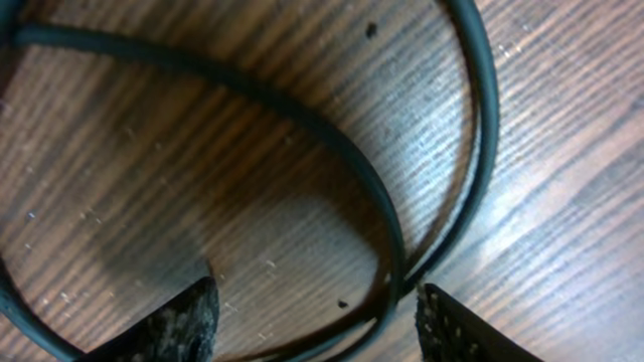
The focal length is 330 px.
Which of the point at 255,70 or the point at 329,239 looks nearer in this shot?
the point at 255,70

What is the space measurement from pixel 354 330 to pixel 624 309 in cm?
10.5

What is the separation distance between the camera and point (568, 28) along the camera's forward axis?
7.1cm

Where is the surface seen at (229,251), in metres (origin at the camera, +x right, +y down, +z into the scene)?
(-0.026, 0.020, 0.092)

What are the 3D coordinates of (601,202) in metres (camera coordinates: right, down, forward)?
(0.083, 0.006, 0.097)

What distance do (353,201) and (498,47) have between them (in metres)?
0.05

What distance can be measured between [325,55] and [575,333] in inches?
5.79

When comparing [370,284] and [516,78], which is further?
[370,284]

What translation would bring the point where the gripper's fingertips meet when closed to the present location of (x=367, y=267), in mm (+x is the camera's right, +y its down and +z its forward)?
(15, -7, 6)

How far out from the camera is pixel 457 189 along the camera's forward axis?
3.51 inches

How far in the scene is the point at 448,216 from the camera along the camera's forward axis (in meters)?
0.09

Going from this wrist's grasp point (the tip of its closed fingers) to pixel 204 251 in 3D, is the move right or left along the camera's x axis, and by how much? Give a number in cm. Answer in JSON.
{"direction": "left", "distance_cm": 3.2}

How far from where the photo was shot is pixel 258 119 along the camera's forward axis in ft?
0.24

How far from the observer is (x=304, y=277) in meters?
0.10

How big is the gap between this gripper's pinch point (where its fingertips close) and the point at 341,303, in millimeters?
15

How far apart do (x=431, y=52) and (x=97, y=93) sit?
0.235 ft

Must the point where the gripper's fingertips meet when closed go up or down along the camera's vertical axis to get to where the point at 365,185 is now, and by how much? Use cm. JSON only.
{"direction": "up", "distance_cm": 3.3}

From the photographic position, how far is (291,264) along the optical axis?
0.10m

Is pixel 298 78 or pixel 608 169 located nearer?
pixel 298 78

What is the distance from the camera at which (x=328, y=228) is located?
0.09 metres

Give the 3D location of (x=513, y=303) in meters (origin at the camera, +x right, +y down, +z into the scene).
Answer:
(0.069, 0.044, 0.117)

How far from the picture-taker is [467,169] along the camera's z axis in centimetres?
8.6

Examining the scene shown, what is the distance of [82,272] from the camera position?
91mm

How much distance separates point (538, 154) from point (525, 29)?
33mm

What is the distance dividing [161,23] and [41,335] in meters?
0.10
